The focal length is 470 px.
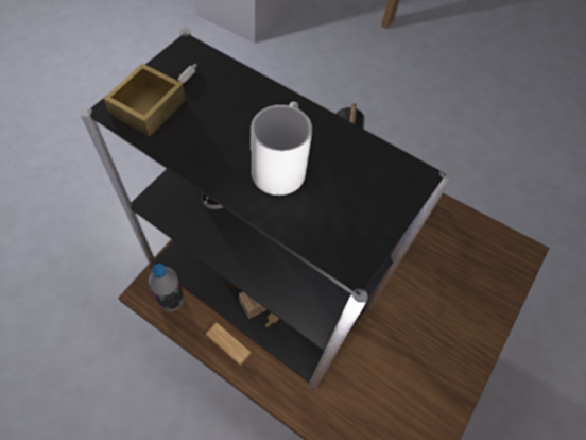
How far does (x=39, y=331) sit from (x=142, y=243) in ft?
3.066

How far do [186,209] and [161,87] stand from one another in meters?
0.299

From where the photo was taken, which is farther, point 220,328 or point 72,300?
point 72,300

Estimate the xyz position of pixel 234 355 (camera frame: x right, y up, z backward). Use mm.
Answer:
(-139, -319, -1103)

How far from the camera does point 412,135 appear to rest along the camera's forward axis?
7.633 ft

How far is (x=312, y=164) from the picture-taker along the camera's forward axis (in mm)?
712

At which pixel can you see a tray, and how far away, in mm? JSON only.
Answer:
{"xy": [143, 98], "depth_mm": 754}

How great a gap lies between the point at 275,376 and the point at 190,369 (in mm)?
699

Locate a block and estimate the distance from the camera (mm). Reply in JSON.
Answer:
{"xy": [228, 344], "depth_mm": 1115}

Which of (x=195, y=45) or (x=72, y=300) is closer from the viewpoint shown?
(x=195, y=45)

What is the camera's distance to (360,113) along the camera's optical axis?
134.2 centimetres

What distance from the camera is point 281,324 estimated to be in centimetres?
116.5

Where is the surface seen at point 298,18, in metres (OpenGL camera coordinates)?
(0.029, 1.133, -2.715)

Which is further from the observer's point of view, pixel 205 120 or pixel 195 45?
pixel 195 45

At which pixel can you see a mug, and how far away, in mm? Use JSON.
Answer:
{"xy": [279, 135], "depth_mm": 684}

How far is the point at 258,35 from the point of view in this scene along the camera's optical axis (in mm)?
2583

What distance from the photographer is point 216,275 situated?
3.993ft

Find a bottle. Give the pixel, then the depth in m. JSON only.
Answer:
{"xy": [166, 287], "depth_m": 1.056}

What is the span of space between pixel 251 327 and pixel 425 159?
141.5cm

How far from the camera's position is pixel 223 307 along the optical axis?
3.856ft

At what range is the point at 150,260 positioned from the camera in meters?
1.192
